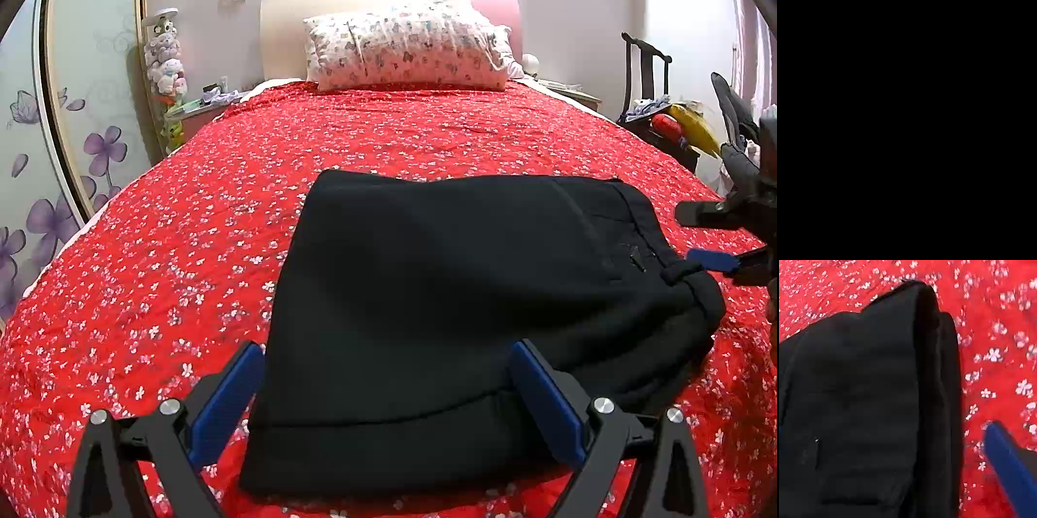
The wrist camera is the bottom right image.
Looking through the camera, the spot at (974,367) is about 18.8cm away.
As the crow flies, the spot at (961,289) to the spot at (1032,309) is 7.4cm.
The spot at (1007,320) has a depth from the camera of 18.9cm.
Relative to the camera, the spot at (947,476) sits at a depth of 14.4cm.
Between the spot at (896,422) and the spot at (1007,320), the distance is 11.4cm.
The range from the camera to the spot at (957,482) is 14.9cm.
